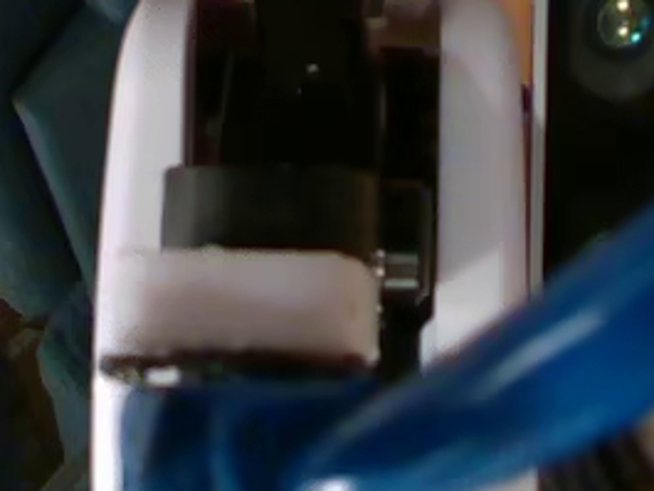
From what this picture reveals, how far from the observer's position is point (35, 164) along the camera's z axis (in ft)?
8.126

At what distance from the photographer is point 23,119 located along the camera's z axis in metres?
2.407

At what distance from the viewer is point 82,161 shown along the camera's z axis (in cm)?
247.1

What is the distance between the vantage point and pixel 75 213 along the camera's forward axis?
8.340 ft

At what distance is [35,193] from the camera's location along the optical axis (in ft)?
8.241

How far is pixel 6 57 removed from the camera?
2342mm

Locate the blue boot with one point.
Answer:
(215, 484)
